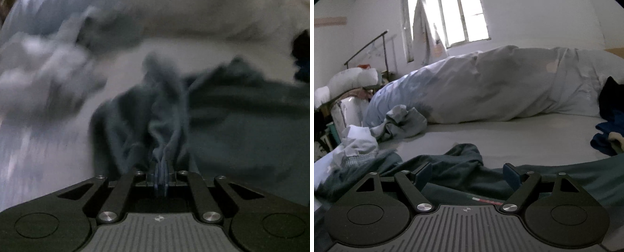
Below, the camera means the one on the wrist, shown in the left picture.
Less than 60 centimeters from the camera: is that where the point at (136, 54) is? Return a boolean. true
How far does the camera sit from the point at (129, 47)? approximately 49.6 centimeters
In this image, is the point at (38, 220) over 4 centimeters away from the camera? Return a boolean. true
